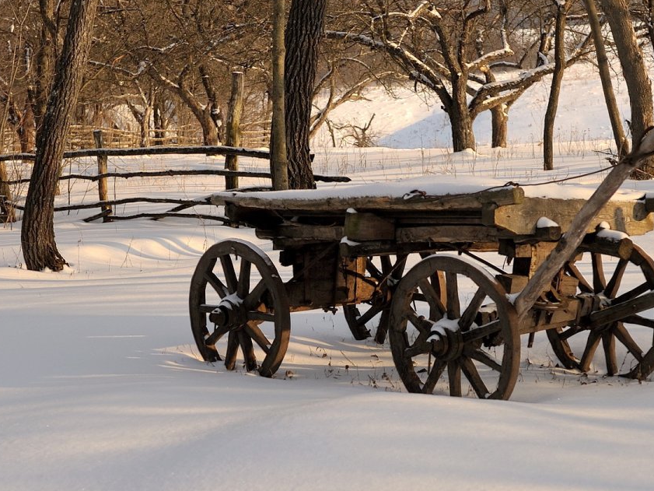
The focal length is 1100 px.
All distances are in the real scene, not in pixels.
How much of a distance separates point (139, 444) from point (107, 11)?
1514cm

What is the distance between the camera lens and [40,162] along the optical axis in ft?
37.4

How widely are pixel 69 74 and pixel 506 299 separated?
7408mm

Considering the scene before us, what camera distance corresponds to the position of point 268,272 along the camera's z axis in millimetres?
6113

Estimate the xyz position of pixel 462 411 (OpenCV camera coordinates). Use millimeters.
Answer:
(532, 652, 4282)

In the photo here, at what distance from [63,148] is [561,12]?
13.4 metres

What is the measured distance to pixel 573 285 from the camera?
228 inches

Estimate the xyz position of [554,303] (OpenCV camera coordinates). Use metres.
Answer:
(1.16, 0.30, 5.60)

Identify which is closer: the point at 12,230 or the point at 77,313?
the point at 77,313

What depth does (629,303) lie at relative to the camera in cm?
550

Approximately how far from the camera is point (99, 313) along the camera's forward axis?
310 inches

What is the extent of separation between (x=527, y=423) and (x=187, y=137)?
35.1 m

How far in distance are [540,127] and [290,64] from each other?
49586 millimetres

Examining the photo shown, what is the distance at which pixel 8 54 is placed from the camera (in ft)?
87.6

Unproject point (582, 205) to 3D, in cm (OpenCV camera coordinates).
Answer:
(131, -20, 562)

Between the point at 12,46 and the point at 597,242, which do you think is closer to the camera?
the point at 597,242

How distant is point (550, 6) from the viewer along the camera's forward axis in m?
28.2

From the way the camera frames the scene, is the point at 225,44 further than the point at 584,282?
Yes

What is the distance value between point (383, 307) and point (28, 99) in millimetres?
18611

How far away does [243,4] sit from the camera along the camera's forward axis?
58.0ft

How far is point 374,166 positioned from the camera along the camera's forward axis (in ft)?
78.4

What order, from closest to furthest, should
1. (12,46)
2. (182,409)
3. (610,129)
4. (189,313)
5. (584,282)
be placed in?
(182,409) < (584,282) < (189,313) < (12,46) < (610,129)

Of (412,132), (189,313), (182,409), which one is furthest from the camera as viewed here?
(412,132)
